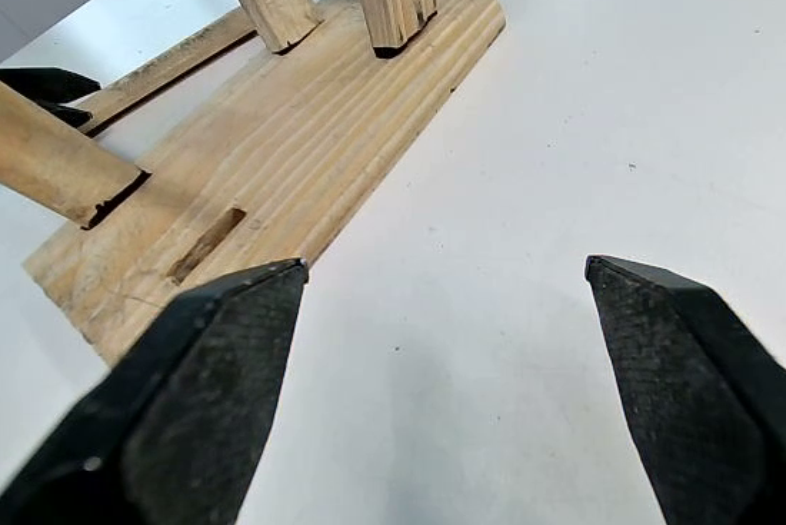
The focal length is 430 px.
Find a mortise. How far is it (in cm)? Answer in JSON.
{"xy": [233, 216], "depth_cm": 19.2}
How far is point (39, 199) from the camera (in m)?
0.21
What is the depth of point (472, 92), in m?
0.21
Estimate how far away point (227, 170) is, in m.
0.22
